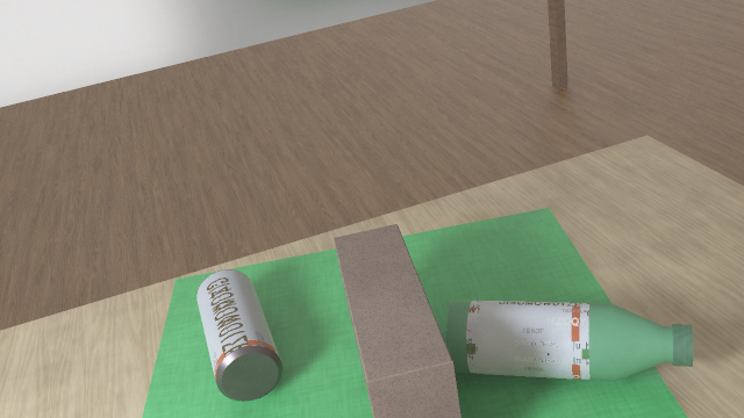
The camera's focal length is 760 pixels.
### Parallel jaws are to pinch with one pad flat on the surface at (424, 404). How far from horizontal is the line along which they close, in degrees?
0 degrees.

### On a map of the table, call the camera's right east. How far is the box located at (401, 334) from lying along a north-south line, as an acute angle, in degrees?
4 degrees.

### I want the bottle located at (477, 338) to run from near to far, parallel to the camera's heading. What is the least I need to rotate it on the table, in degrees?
70 degrees.

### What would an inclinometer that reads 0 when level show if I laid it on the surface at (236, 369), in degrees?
90 degrees.

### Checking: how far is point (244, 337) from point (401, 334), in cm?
16 cm.

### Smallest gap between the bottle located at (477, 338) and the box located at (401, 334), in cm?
1 cm.

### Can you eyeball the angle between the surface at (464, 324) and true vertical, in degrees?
58 degrees.

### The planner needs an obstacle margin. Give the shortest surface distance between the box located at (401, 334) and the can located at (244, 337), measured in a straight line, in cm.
6 cm.

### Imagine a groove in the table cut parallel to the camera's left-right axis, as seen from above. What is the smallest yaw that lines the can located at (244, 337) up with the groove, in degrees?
71 degrees.

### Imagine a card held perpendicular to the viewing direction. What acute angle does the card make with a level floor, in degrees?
62 degrees.

